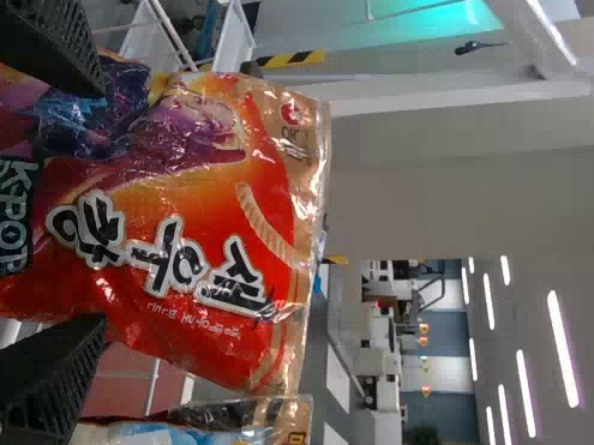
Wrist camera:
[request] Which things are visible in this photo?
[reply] A shiny snack bag, part of another package, black gripper fingers, white frames and ceiling lights are visible.
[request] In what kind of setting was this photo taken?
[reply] It was taken in a large indoor room that resembles a laboratory or workshop.
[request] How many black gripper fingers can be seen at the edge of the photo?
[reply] Two fingers.
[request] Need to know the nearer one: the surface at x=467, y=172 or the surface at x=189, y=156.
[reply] the surface at x=189, y=156
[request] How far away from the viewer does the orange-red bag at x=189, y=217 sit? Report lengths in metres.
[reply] ~0.2 m
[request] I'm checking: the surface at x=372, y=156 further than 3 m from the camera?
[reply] nope
